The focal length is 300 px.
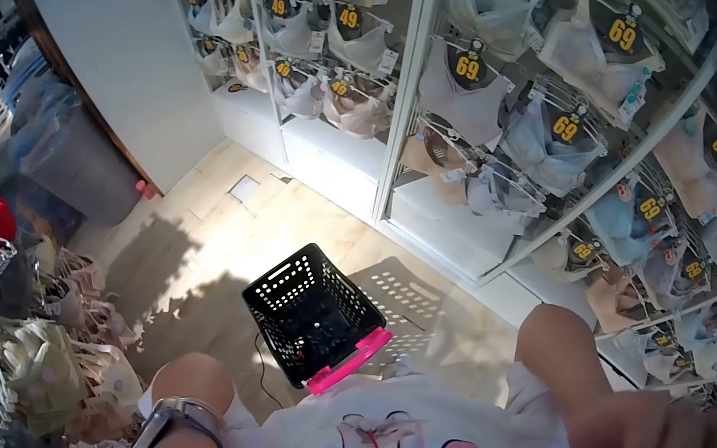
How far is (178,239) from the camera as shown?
5.254 ft

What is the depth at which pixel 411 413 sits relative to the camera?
37.5 centimetres

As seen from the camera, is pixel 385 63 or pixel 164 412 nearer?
pixel 164 412

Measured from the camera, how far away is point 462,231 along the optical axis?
1288 millimetres

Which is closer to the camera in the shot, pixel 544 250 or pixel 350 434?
pixel 350 434

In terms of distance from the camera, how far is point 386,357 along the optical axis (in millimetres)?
1345

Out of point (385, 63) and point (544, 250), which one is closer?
point (385, 63)

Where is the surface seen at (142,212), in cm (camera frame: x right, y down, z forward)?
(-141.7, -12.0, 162.5)

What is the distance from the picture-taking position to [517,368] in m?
0.278

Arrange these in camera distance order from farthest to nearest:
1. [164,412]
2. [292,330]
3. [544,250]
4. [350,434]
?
[292,330]
[544,250]
[350,434]
[164,412]

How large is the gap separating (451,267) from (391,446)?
1348 mm

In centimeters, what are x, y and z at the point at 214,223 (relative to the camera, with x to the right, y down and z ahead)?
(-85.7, -1.9, 166.3)

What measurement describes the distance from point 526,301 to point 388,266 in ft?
2.486

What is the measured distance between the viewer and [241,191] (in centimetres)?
176.0

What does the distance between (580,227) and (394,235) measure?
0.984 meters

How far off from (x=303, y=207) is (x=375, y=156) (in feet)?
2.216

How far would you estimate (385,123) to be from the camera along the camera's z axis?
120.0cm

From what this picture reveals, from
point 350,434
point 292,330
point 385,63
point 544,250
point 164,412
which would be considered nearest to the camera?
point 164,412

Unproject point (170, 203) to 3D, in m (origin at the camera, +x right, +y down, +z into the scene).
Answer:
(-1.213, -0.166, 1.686)

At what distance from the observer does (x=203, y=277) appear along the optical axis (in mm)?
1485

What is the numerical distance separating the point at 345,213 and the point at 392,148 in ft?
2.157

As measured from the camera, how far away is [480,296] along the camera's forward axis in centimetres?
148.5

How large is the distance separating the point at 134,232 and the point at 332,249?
4.245ft
